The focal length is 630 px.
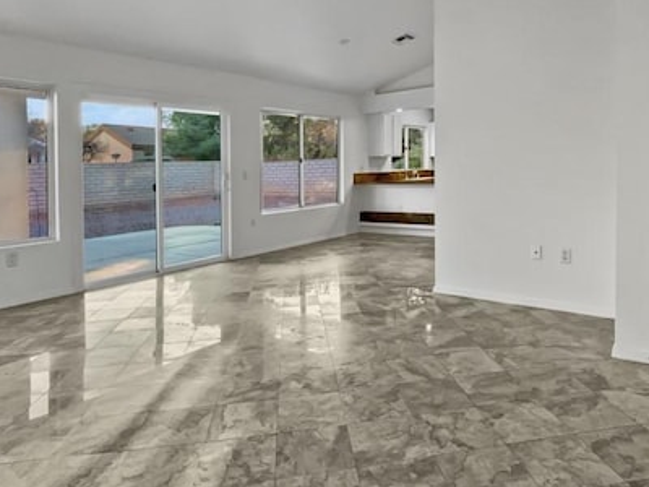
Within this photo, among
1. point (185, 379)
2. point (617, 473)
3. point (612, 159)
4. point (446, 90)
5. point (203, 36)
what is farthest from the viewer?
point (203, 36)

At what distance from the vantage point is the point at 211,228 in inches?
341

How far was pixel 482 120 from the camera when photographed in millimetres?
5615

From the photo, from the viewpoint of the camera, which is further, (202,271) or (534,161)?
(202,271)

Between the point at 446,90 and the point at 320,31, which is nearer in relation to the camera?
the point at 446,90

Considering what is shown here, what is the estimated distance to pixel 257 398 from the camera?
3.31m

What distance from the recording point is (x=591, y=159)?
16.4ft

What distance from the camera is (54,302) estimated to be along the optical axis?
6.12 meters

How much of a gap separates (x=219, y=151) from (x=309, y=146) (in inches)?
86.2

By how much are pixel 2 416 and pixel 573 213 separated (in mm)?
4291

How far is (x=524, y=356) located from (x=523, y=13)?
9.90 feet

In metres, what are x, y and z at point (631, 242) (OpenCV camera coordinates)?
(1.88, 0.00, 3.74)

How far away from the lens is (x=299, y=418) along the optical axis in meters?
3.02

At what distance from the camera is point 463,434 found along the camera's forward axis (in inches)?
108

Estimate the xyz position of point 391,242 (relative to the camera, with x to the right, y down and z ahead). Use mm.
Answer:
(1113, -2, 10262)

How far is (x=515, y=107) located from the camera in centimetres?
541

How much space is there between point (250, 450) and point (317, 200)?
8.33m

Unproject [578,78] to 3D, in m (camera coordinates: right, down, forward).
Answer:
(2.04, -1.32, 5.05)

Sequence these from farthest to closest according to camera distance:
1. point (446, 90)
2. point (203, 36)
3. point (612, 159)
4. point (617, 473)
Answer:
point (203, 36) > point (446, 90) > point (612, 159) > point (617, 473)

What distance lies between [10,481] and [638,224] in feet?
11.6

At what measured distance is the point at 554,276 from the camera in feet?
17.3

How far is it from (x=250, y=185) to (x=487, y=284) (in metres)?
4.43

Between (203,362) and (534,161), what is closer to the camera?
(203,362)
